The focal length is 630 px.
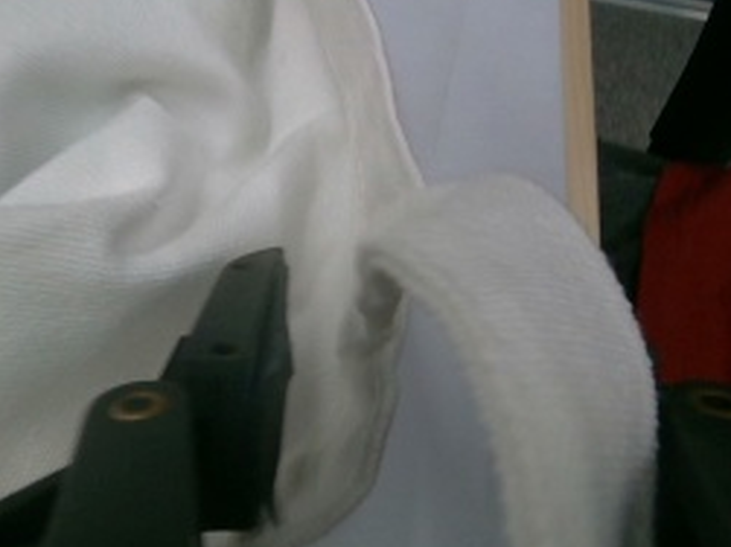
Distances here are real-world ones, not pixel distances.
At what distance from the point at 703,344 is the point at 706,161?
21.4 cm

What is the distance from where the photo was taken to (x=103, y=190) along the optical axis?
0.348ft

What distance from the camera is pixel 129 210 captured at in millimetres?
99

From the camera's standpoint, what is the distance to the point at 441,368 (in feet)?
0.483

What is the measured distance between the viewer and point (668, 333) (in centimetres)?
21.9

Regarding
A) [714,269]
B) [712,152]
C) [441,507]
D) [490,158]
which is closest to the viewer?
[441,507]

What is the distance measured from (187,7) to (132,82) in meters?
0.024

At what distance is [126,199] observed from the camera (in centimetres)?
10.0

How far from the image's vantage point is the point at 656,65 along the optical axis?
39.21 inches

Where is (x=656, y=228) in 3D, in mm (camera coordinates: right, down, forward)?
(107, -17, 238)

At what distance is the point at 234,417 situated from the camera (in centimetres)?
7.2

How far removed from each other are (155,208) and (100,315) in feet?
0.068

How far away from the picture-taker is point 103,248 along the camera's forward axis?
101 mm

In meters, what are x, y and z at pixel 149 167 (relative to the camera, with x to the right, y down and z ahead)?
(-0.037, -0.018, 0.106)

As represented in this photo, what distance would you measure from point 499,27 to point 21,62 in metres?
0.143

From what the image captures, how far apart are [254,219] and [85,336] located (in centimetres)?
3.8

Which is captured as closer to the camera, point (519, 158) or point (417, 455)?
point (417, 455)

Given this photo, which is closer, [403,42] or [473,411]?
[473,411]

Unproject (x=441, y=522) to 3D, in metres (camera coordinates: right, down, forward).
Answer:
(0.016, 0.052, 0.135)

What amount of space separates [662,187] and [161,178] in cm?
22.6

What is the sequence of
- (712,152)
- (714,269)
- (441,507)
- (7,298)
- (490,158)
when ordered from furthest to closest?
(712,152) → (714,269) → (490,158) → (441,507) → (7,298)

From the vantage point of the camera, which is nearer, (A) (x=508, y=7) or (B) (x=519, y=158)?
(B) (x=519, y=158)

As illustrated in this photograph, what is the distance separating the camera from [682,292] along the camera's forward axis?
8.81 inches
